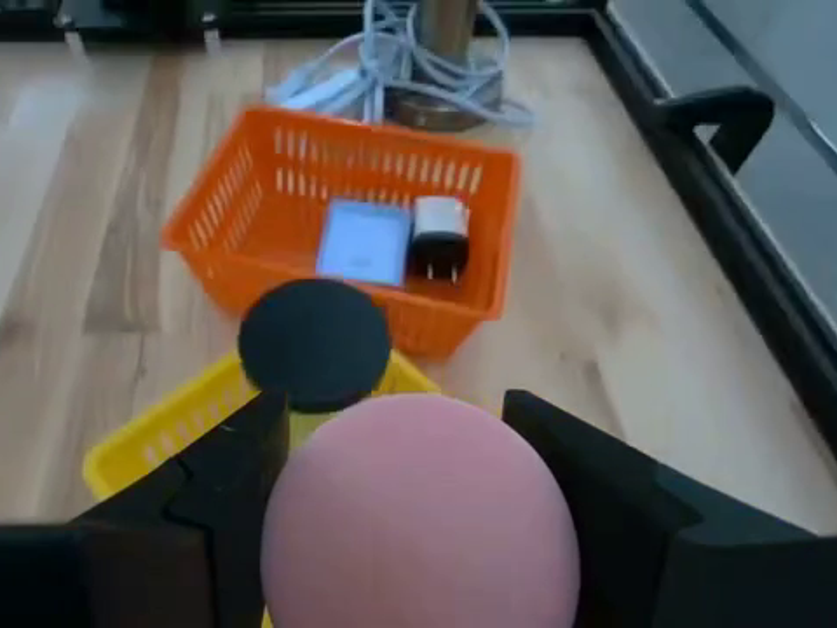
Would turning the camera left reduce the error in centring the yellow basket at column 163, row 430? yes
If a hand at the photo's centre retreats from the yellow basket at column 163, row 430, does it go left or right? right
